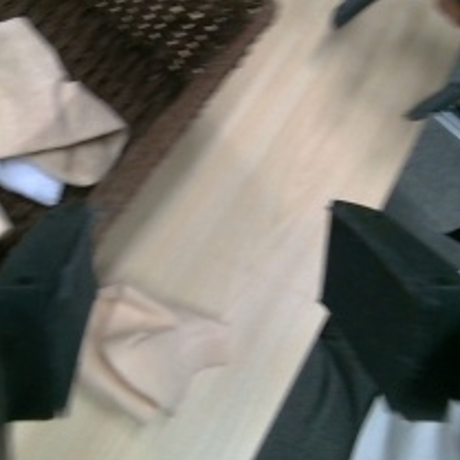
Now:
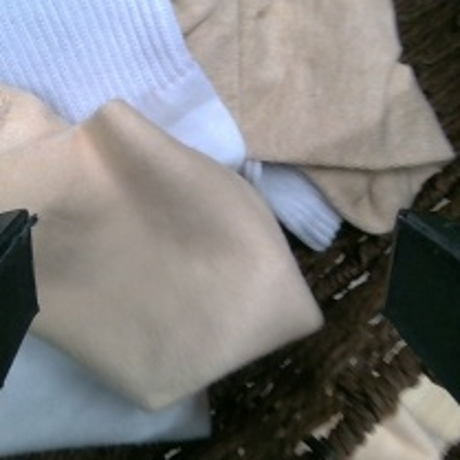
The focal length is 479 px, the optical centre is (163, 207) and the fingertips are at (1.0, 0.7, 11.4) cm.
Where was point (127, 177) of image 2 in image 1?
out of view
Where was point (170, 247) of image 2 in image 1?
out of view
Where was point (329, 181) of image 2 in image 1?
[41, 160]
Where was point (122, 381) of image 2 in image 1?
out of view
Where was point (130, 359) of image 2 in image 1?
out of view
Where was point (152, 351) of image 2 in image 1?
out of view
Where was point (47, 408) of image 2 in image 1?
out of view
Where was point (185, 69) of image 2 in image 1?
out of view
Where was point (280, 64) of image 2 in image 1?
out of view
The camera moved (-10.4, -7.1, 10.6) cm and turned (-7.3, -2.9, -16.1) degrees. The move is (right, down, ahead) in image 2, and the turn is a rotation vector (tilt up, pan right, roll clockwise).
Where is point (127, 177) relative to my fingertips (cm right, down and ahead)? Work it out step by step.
Match in image 1: out of view, so can't triangulate
Estimated depth ≈ 13.1 cm
Right of the camera = (x - centre x) · depth / focal length = (127 - 163) · 13.1 / 479 = -1.0 cm
Down from the camera = (y - centre y) · depth / focal length = (177 - 207) · 13.1 / 479 = -0.8 cm
From the fingertips = (right, down, depth) - fingertips = (-1.0, -0.8, 13.1) - (1.0, 0.7, 11.4) = (-2.0, -1.5, 1.7) cm
Is that point where the fingertips would close? no
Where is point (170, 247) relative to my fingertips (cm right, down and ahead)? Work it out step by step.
Match in image 1: out of view, so can't triangulate
Estimated depth ≈ 13.0 cm
Right of the camera = (x - centre x) · depth / focal length = (170 - 163) · 13.0 / 479 = 0.2 cm
Down from the camera = (y - centre y) · depth / focal length = (247 - 207) · 13.0 / 479 = 1.1 cm
From the fingertips = (right, down, depth) - fingertips = (0.2, 1.1, 13.0) - (1.0, 0.7, 11.4) = (-0.8, 0.4, 1.6) cm
Is that point where the fingertips would close? maybe
